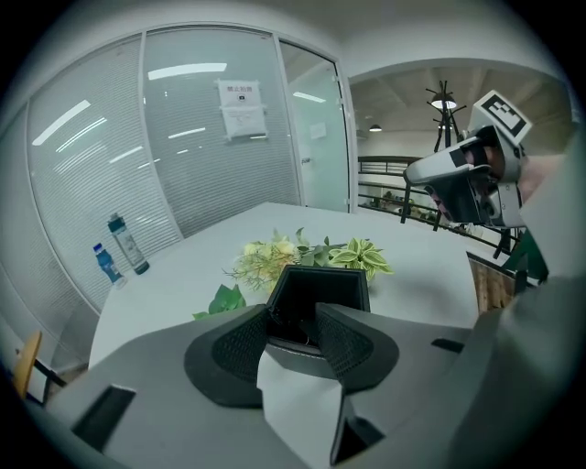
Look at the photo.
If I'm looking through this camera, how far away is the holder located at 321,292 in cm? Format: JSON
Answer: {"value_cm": 15.5}
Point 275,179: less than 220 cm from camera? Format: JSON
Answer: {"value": true}
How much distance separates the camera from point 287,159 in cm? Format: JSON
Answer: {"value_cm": 115.3}
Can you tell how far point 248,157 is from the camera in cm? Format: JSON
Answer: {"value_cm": 95.1}
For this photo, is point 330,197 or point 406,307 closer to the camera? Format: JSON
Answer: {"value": "point 406,307"}
